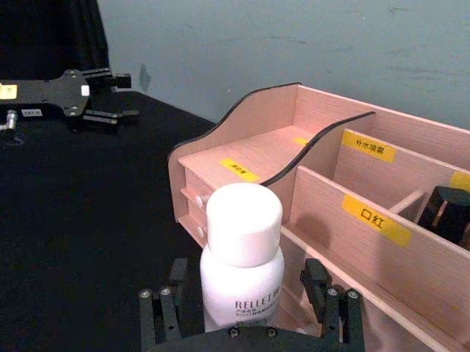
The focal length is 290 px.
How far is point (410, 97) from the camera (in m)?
0.340
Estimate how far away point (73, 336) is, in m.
0.227
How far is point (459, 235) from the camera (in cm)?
18.1
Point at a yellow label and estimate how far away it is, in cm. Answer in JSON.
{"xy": [382, 224], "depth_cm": 19.5}
